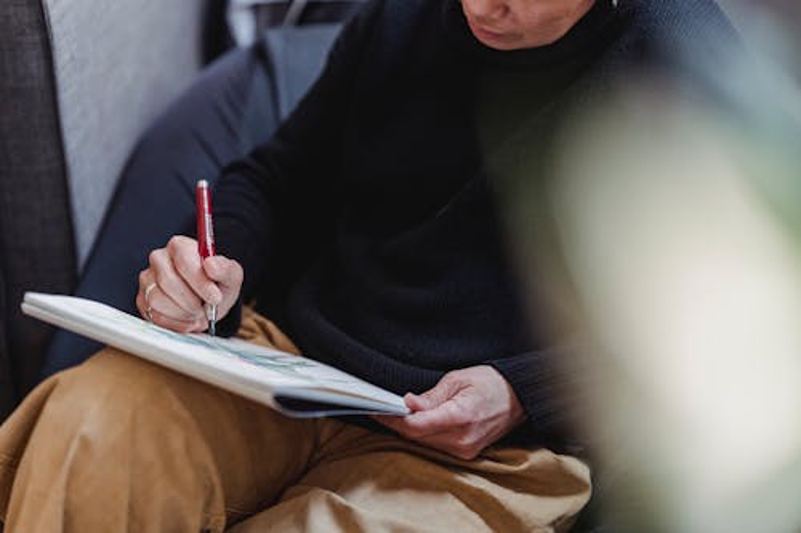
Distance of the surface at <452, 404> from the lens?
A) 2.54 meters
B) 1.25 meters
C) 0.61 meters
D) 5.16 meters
B
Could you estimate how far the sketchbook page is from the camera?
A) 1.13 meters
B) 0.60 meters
A
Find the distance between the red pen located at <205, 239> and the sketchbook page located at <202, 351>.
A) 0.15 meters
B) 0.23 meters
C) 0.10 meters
A
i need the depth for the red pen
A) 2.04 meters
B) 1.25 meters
B
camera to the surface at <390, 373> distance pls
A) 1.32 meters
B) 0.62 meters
A
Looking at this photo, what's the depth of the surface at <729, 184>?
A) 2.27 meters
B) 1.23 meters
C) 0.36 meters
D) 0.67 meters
B
